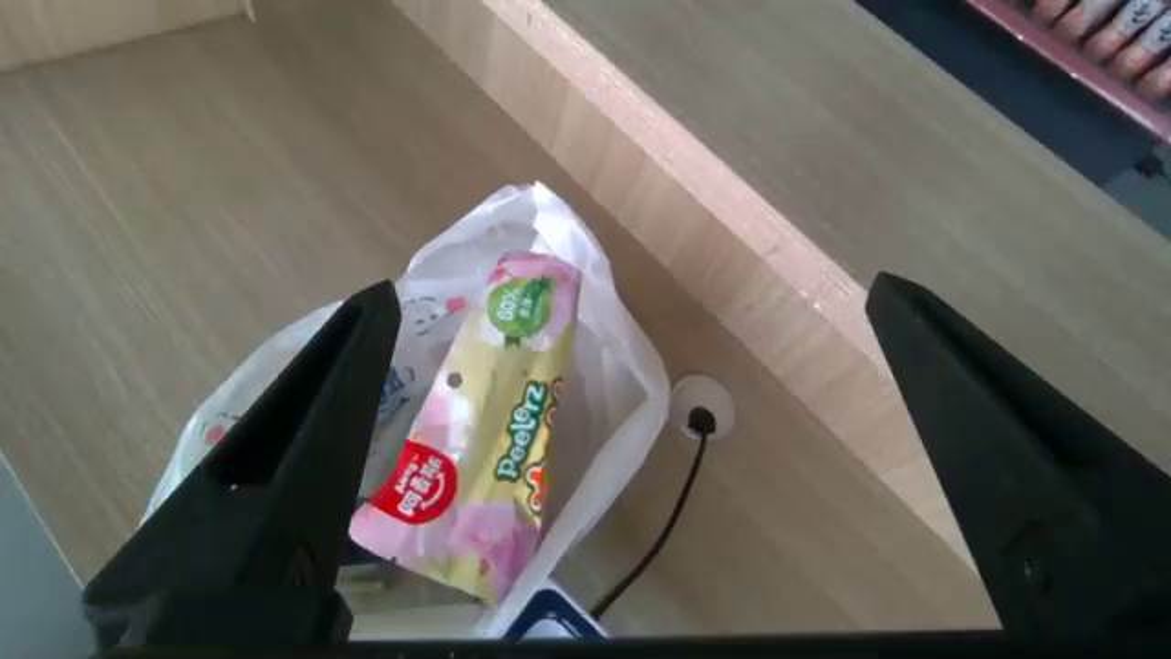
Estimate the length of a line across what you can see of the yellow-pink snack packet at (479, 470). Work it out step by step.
Physical size ≈ 16.4 cm
Edge pixels: (422, 575), (580, 288)
Size in pixels = √((580 − 422)² + (575 − 288)²) = 328 px
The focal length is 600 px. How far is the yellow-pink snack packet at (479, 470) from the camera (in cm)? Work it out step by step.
Distance from the camera = focal length × physical size ÷ size in pixels = 600 × 16.4 ÷ 328 = 30.0 cm
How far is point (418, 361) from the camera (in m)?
0.437
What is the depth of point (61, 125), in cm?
48.3
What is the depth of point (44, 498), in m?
0.359
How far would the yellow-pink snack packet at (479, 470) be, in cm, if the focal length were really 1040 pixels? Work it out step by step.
Distance from the camera = focal length × physical size ÷ size in pixels = 1040 × 16.4 ÷ 328 = 52.0 cm
